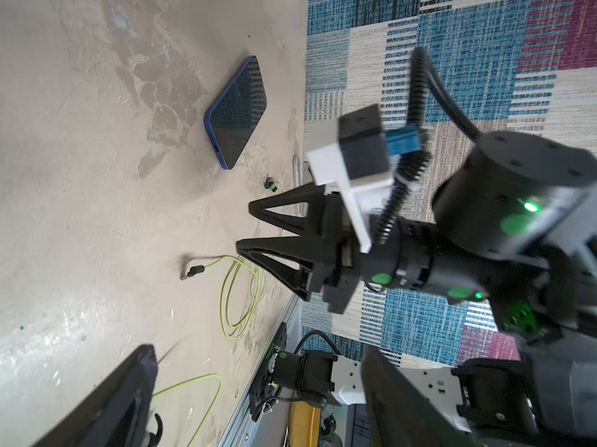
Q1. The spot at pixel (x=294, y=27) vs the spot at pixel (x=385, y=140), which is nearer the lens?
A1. The spot at pixel (x=385, y=140).

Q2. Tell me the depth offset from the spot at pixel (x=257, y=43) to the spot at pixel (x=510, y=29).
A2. About 7.7 in.

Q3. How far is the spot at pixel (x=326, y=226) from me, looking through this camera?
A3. About 8.5 in.

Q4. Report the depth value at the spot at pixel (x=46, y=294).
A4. About 4.7 in.

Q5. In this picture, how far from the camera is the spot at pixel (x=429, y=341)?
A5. About 28.1 in.

